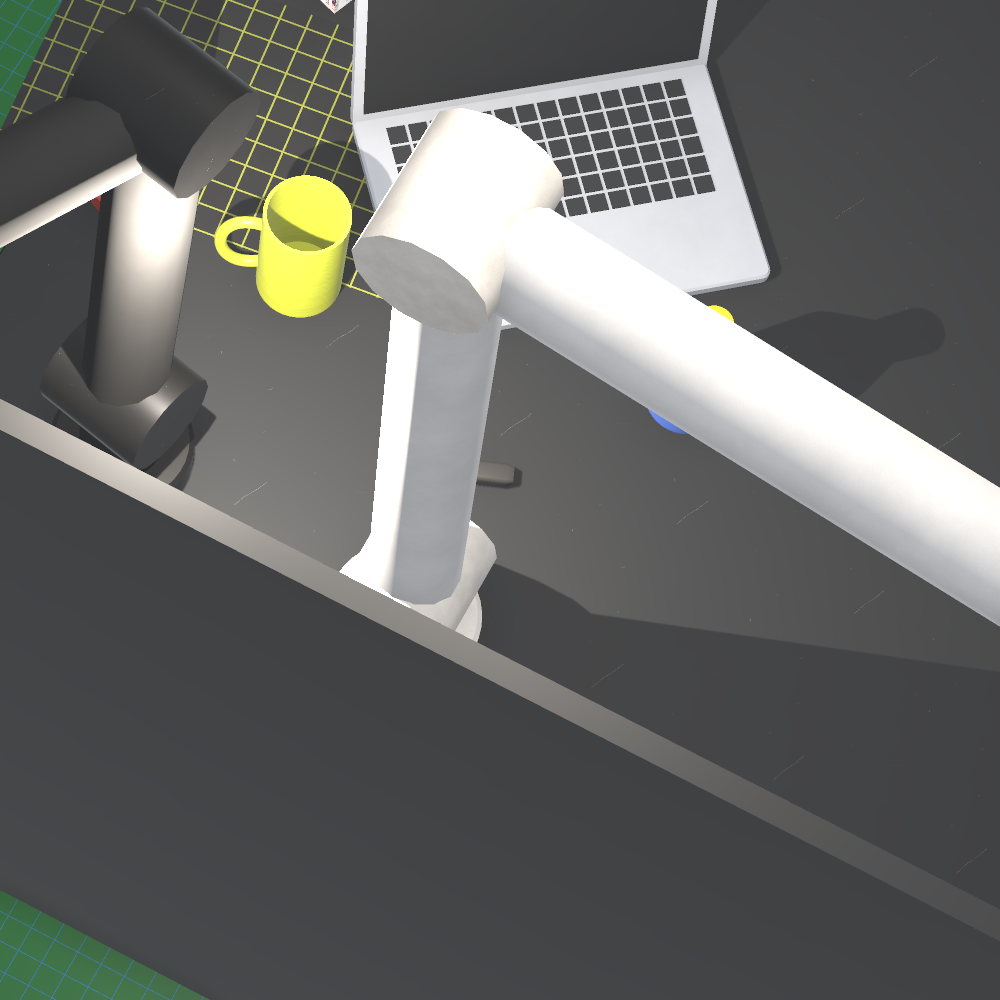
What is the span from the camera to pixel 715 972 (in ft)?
8.18

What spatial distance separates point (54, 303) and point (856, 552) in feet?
2.27

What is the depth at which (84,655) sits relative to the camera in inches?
100.42

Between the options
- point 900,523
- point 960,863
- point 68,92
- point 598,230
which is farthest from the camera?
point 598,230

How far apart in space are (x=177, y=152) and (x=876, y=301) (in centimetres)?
84.9

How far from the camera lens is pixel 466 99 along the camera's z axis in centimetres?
280.4

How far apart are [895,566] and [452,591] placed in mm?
414

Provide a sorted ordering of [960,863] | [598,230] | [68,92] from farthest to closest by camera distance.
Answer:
[598,230] > [960,863] > [68,92]

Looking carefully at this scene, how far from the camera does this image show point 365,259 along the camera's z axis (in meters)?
2.00

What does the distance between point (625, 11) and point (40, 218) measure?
2.499ft

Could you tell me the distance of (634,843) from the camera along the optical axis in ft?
7.66

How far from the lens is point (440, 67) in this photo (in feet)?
9.06

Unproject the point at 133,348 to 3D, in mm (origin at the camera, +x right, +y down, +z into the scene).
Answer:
(-269, -111, 2412)

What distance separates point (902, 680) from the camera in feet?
8.74

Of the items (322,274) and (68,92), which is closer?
(68,92)

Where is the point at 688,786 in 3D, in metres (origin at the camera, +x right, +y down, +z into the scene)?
(0.126, 0.191, 2.195)

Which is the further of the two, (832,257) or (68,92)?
(832,257)

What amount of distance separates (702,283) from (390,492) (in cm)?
53.6

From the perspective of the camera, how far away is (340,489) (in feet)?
8.76

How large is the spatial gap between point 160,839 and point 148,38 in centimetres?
95.2

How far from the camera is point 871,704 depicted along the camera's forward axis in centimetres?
265.3

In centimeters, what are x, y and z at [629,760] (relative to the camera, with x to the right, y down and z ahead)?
(8.7, 17.5, 220.4)

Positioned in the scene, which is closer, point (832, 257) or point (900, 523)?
point (900, 523)
